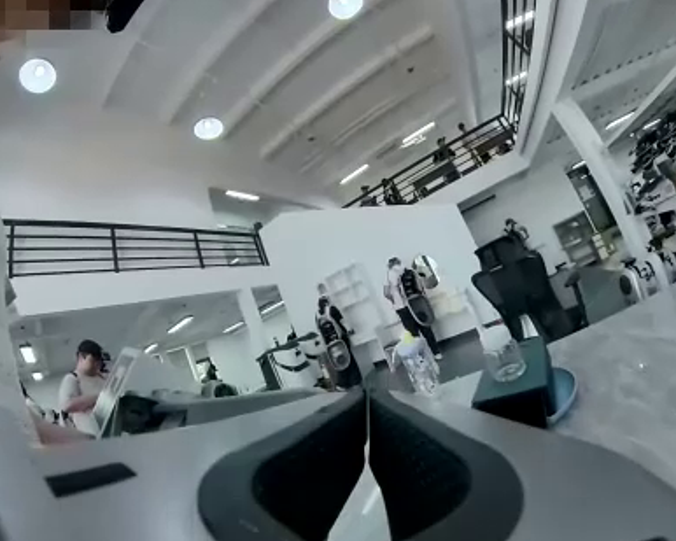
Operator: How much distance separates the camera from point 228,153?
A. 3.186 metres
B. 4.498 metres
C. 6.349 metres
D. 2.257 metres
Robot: C
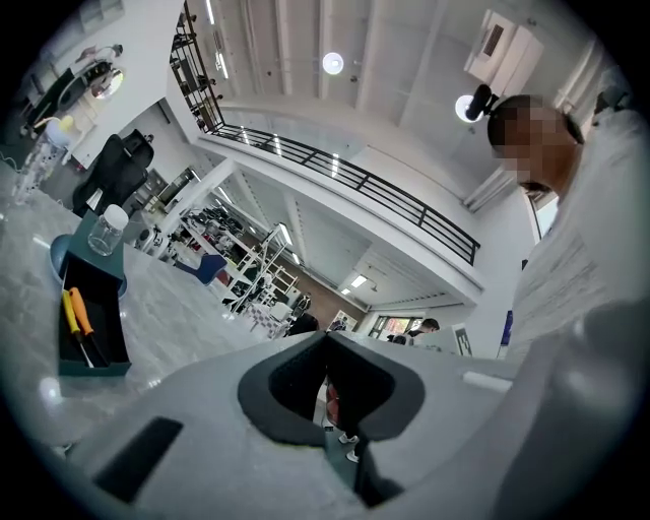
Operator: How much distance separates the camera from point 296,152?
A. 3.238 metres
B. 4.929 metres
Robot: A
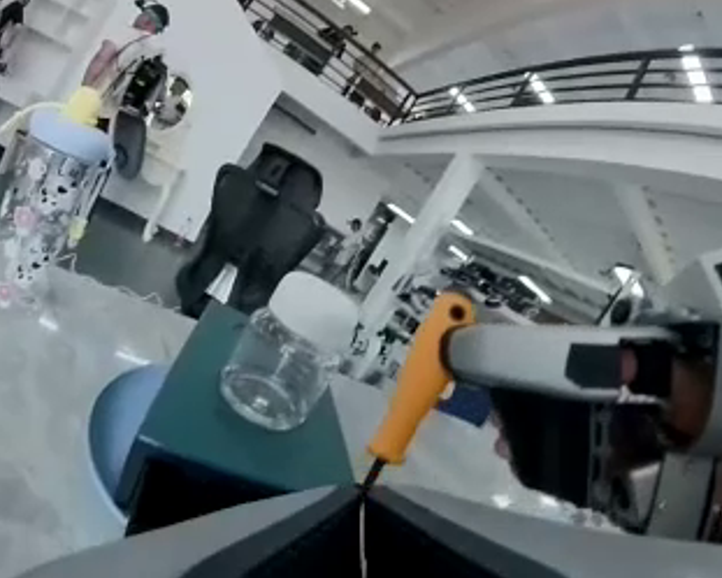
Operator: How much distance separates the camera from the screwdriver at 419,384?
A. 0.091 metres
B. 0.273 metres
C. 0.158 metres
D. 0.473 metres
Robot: C
